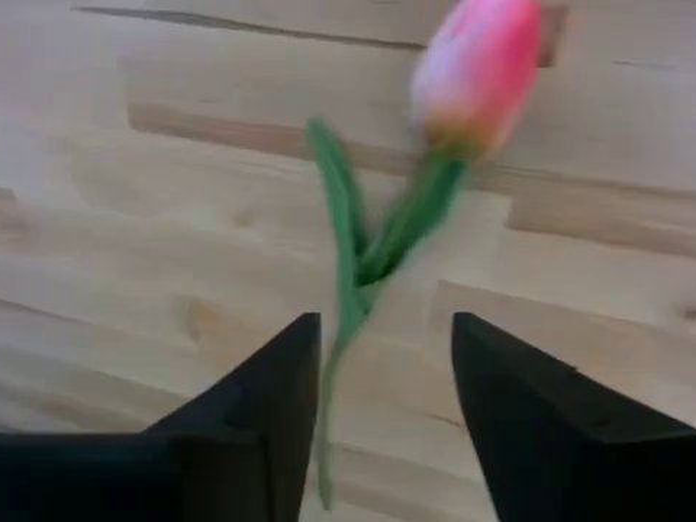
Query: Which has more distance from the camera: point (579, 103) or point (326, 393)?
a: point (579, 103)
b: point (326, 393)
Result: b
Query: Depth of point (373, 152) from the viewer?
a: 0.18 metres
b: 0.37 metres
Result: a
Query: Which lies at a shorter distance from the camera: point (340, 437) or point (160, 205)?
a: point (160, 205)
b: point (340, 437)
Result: a
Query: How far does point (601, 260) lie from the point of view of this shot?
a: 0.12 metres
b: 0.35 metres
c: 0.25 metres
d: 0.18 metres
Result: d
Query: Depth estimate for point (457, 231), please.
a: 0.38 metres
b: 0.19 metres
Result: b
